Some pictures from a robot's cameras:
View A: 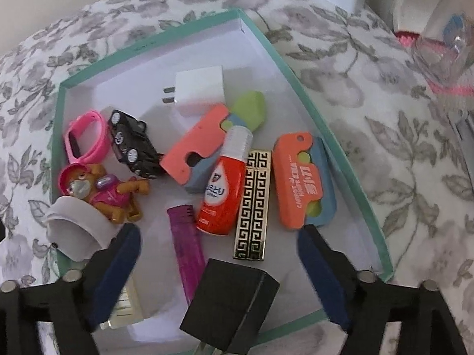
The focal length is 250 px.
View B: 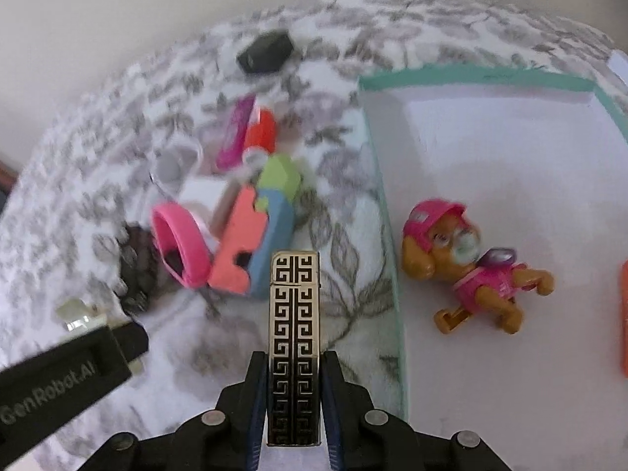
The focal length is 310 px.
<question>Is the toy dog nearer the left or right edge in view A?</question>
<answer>Left</answer>
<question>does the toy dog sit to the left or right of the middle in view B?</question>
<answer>Right</answer>
